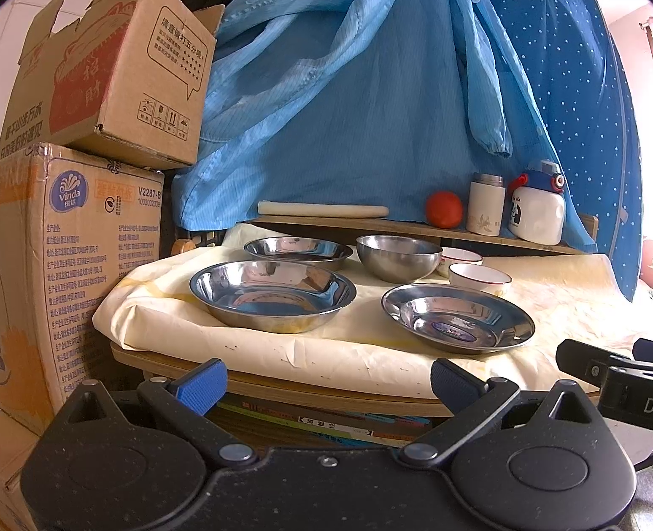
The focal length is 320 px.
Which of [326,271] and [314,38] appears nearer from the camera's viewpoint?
[326,271]

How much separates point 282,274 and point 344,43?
0.328 m

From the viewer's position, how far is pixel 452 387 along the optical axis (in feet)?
0.358

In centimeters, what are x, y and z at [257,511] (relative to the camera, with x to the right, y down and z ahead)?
(-1.2, 4.1, 4.1)

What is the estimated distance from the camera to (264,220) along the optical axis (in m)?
0.550

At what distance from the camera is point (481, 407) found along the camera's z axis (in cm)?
7.4

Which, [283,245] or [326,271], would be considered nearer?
[326,271]

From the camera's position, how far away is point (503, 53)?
44.2 cm

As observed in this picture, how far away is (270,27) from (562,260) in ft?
2.103

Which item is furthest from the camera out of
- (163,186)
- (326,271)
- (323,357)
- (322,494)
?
(163,186)

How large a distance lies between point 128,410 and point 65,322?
210 millimetres

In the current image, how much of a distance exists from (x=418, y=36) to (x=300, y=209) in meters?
0.427

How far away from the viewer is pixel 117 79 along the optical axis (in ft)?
0.636

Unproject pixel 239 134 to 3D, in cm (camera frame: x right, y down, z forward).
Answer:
(-11.8, -18.1, 39.4)

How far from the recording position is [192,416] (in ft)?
0.232

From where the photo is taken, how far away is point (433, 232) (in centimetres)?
52.3

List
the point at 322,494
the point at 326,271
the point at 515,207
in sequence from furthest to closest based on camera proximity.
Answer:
the point at 515,207 → the point at 326,271 → the point at 322,494

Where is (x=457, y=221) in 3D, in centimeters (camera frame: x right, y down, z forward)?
(23.3, -8.1, 52.4)

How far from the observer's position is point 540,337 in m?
0.275

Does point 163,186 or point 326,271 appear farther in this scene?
point 163,186

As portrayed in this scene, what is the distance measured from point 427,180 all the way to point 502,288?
283 millimetres

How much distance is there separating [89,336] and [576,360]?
15.01 inches

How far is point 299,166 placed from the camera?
0.565 meters
